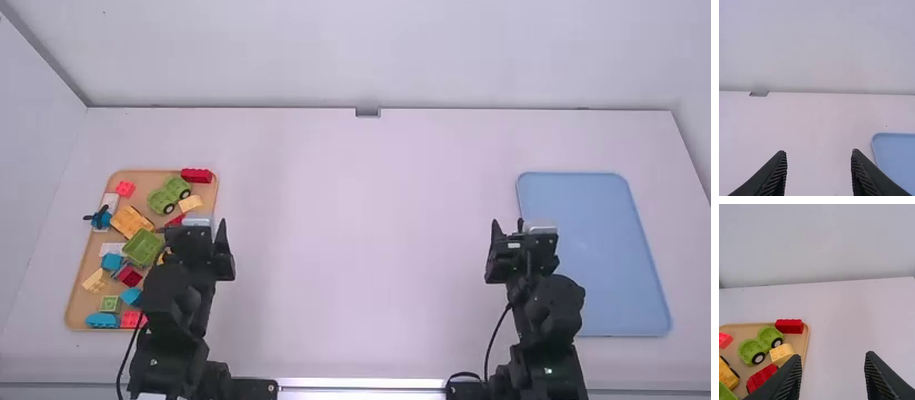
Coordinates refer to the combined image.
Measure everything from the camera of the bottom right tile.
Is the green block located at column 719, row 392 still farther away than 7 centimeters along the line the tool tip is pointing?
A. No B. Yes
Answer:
B. Yes
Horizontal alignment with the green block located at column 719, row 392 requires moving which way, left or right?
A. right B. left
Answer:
B. left
